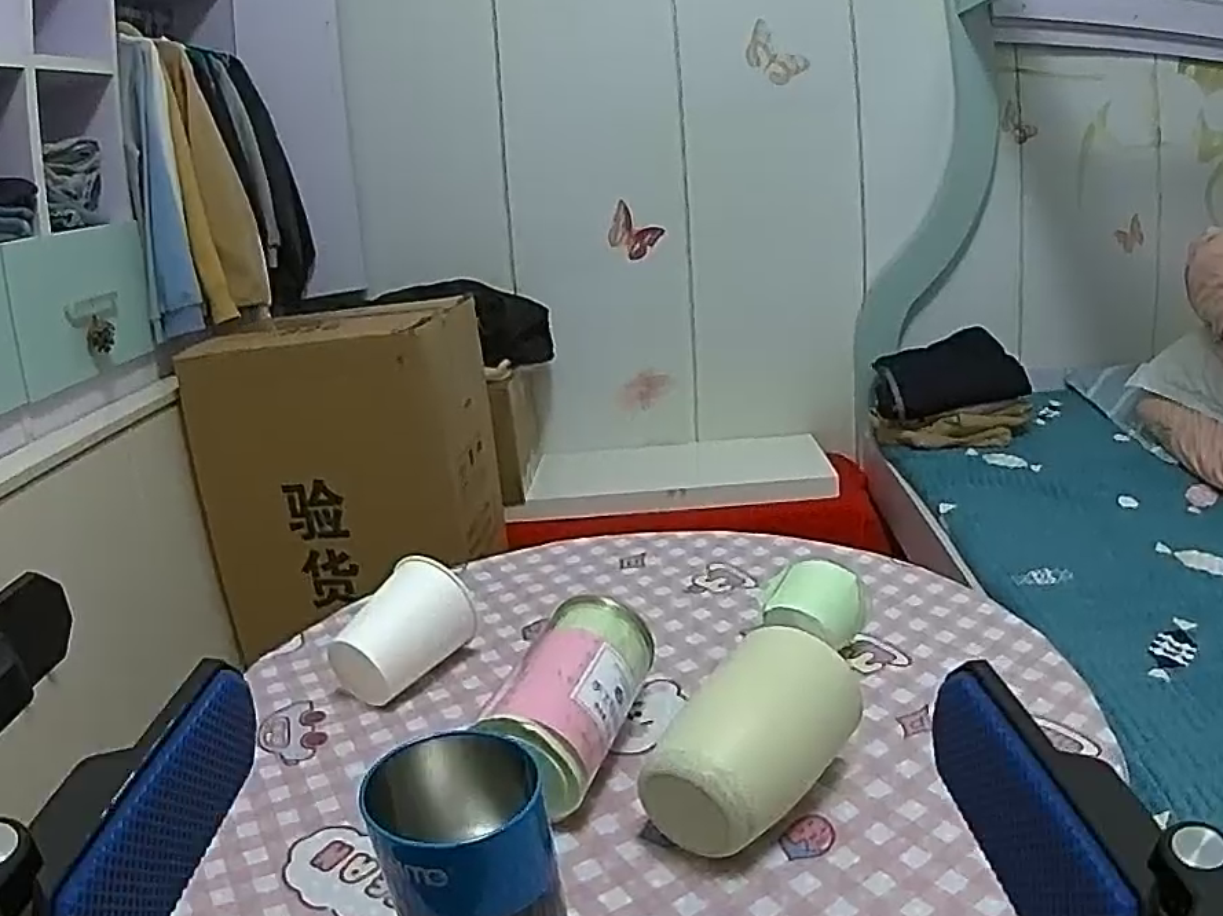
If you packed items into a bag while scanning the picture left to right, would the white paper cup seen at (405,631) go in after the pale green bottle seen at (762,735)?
no
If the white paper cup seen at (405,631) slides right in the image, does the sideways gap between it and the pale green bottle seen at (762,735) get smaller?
yes
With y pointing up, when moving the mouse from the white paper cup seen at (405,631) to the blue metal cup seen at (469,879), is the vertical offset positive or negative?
negative
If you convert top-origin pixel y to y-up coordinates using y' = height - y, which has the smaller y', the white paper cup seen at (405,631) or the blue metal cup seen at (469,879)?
the blue metal cup
